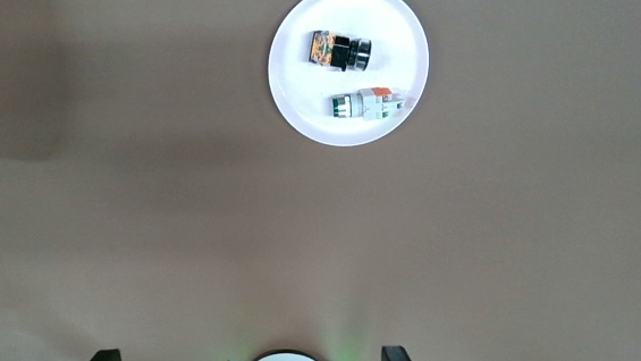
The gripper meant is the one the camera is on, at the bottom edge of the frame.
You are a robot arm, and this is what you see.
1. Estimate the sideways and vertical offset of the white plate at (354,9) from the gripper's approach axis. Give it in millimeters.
96 mm to the right; 227 mm up
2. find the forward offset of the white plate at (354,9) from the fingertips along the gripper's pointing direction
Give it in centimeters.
34.8 cm
